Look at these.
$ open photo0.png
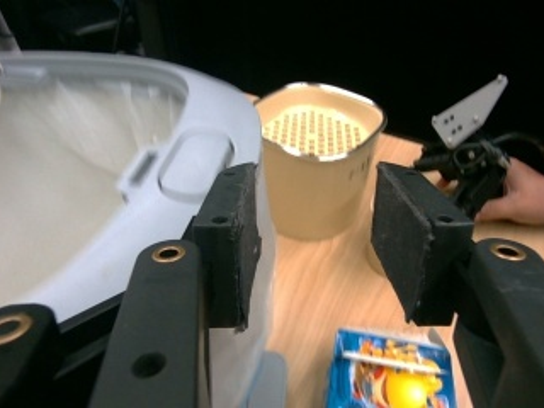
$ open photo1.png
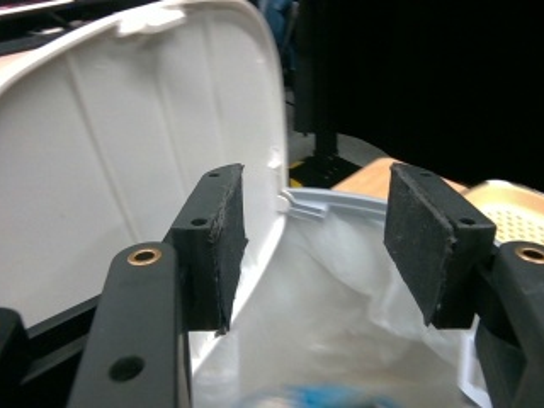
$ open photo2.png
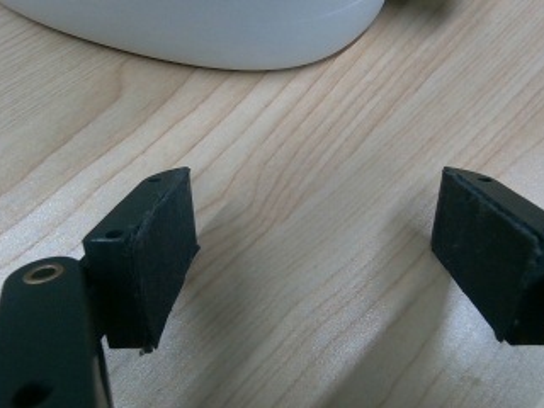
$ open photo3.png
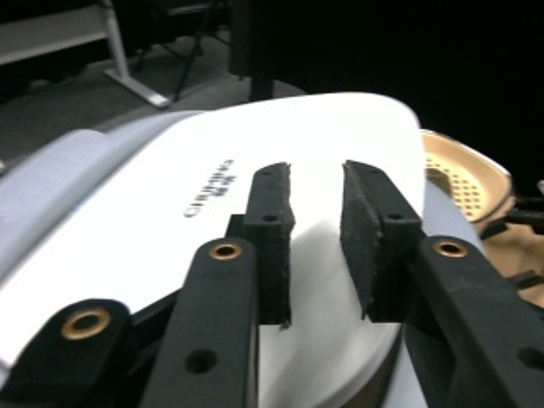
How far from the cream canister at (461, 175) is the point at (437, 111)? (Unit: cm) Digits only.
68.8
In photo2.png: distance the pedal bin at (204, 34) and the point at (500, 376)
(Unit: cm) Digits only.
12.8
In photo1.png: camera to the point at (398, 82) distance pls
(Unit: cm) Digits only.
135.4
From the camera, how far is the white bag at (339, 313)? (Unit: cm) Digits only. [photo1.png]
28.6
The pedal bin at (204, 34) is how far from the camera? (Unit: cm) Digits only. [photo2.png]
11.8
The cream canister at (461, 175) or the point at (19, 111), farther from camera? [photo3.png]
point at (19, 111)
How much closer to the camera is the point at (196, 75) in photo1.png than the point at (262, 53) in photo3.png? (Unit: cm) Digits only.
144.1
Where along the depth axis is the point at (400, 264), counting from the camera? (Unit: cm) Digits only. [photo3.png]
7.9
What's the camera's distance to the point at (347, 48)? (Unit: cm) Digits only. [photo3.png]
128.9
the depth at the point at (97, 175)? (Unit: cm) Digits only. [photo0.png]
26.2
